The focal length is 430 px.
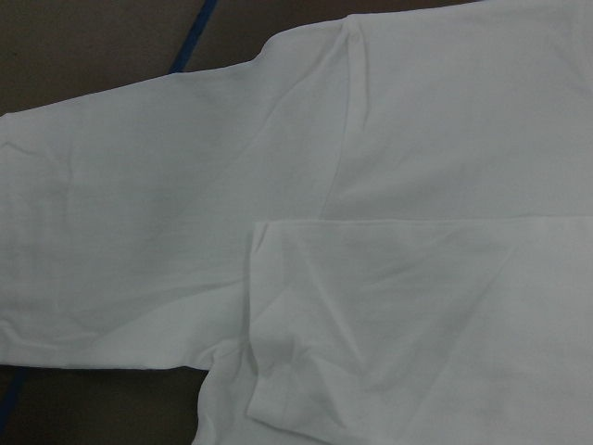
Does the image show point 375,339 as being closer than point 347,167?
Yes

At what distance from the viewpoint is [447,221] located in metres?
0.261

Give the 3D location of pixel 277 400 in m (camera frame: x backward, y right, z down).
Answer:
(-0.243, -0.011, 0.101)

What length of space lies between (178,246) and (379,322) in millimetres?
135

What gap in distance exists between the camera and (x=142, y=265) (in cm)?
27.8

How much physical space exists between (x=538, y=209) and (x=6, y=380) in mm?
346

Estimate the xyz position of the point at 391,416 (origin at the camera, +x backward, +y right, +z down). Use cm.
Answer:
(-23.4, 5.1, 10.7)

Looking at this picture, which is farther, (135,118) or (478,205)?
(135,118)

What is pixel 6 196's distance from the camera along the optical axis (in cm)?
30.6

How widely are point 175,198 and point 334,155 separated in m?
0.110

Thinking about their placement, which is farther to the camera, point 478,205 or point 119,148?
point 119,148

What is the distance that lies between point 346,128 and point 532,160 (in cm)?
11.7

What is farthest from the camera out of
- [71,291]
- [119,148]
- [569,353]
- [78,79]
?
[78,79]

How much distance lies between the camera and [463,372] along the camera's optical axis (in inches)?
9.27

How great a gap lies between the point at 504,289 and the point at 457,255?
0.032m

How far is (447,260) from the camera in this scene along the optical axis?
254 millimetres

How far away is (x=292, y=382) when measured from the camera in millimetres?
245

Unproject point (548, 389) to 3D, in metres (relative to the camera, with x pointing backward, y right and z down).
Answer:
(-0.228, 0.134, 0.090)

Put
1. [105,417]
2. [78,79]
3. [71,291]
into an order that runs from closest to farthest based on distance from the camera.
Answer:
1. [105,417]
2. [71,291]
3. [78,79]

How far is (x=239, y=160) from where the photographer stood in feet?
0.954

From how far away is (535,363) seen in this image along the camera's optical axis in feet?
0.761

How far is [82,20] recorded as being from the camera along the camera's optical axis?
343 mm

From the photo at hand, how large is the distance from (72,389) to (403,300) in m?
0.208
